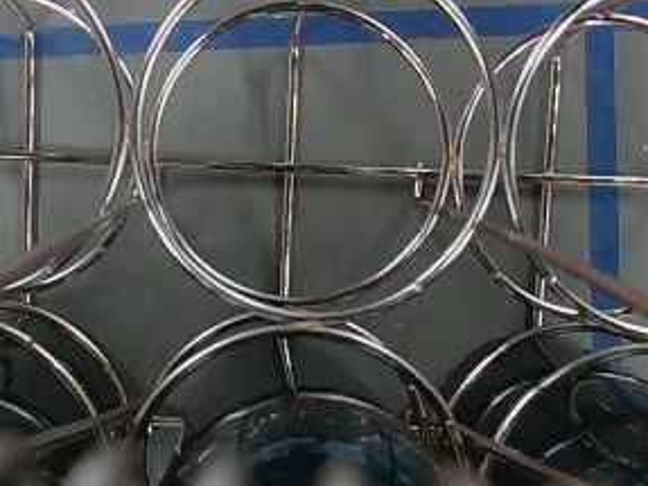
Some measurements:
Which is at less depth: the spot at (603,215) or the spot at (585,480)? The spot at (585,480)
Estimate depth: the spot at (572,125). 367 mm
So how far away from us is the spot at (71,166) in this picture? 354 mm
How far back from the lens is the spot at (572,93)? 367 mm
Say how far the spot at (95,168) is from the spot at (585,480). 203 mm
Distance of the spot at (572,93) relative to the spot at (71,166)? 172 mm
